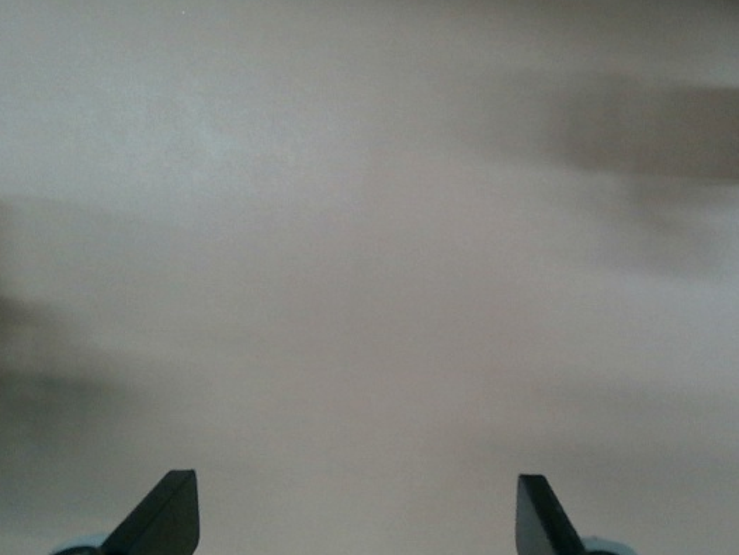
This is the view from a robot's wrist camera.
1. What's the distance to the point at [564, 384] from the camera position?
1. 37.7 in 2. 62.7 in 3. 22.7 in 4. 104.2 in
3. 22.7 in
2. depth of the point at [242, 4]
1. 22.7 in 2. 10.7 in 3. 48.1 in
1. 22.7 in
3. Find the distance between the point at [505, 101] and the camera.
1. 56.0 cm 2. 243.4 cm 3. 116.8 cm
1. 56.0 cm
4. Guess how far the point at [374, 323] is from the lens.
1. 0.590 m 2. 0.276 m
1. 0.590 m
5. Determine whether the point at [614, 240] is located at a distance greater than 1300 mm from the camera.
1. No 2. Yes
1. No
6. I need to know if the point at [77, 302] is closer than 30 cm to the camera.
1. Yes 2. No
2. No
